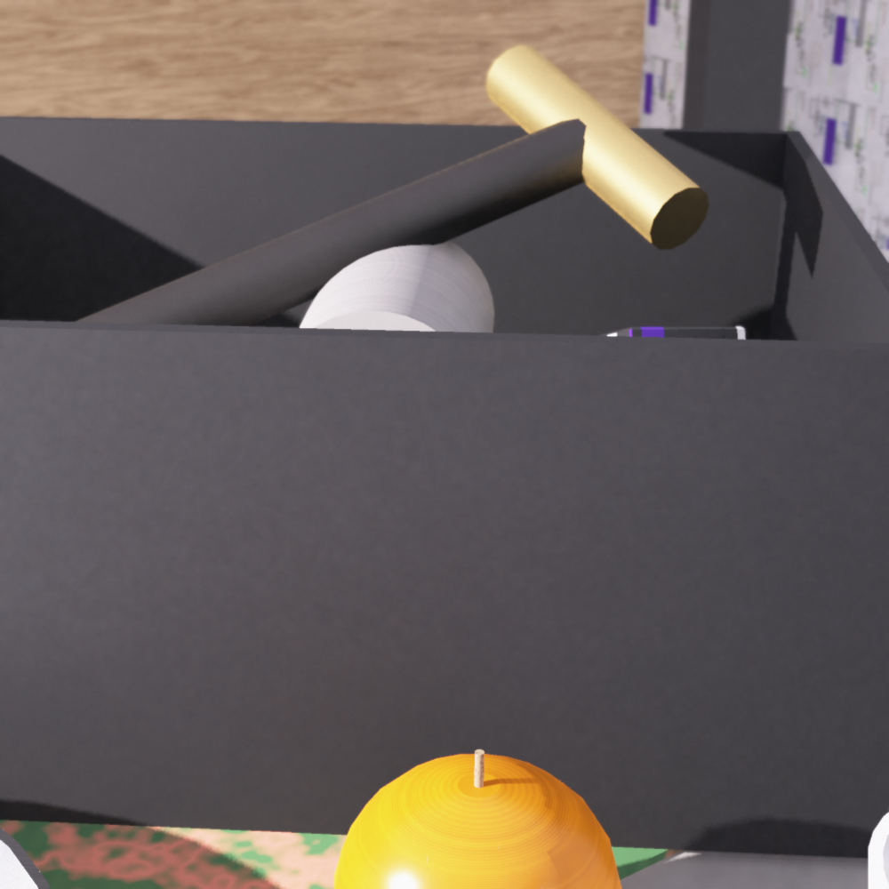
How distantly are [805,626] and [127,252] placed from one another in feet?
1.33

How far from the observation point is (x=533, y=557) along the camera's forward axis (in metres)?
0.48

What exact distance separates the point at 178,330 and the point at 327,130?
0.29 meters

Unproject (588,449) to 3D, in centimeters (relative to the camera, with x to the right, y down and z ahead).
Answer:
(4.1, 0.1, 46.5)

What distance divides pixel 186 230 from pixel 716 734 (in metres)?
0.38

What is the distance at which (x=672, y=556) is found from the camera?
0.48 m

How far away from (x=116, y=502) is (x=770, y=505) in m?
0.19

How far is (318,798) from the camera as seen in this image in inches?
20.38

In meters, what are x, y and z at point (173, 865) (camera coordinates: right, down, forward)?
(-0.085, 0.132, 0.507)

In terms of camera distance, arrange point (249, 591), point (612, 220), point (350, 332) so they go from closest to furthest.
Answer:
1. point (350, 332)
2. point (249, 591)
3. point (612, 220)

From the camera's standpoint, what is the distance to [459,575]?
0.48 meters

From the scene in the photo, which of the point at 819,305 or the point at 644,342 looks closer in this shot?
the point at 644,342

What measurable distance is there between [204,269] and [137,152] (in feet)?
0.65

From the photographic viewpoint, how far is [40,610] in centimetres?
49.8

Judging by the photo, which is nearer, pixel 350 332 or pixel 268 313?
pixel 350 332

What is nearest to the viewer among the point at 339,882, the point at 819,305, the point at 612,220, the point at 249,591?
the point at 339,882

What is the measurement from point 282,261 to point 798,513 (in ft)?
0.67

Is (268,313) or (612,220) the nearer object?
(268,313)

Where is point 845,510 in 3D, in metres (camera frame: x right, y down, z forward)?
(0.116, 0.019, 0.467)

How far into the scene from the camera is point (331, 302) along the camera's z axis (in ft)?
1.75

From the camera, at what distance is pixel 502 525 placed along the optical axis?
0.48m

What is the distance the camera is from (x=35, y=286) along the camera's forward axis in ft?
2.52

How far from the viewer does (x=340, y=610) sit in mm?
491
